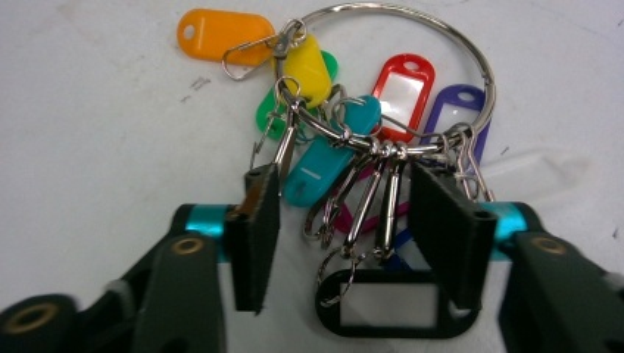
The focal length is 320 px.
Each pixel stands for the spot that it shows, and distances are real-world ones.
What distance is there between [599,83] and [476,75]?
0.157 ft

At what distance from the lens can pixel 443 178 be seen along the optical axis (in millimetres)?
79

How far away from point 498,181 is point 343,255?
2.40 inches

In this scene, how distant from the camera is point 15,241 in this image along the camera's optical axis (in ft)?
0.383

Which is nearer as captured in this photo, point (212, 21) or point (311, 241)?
point (311, 241)

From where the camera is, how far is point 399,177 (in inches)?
3.99

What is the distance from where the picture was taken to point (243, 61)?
0.459ft

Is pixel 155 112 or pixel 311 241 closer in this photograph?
pixel 311 241

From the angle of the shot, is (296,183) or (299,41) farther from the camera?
(299,41)

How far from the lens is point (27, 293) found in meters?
0.109

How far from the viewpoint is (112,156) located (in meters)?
0.129

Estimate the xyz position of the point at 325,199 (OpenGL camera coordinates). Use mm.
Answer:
(5, -8, -106)

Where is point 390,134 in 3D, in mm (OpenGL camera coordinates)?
(29, 15, -116)

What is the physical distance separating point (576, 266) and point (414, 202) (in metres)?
0.039

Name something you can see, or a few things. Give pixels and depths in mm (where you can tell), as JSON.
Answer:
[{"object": "black tag", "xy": [387, 305], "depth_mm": 94}, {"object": "orange tag", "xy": [221, 31], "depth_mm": 139}, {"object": "red tag", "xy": [403, 87], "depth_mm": 132}, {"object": "large metal key ring", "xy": [412, 43]}, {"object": "yellow tag", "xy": [308, 68], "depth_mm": 129}, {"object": "purple tag", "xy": [454, 109], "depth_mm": 127}]

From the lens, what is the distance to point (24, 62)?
153 mm

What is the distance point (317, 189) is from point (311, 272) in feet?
0.091

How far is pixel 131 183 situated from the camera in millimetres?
123
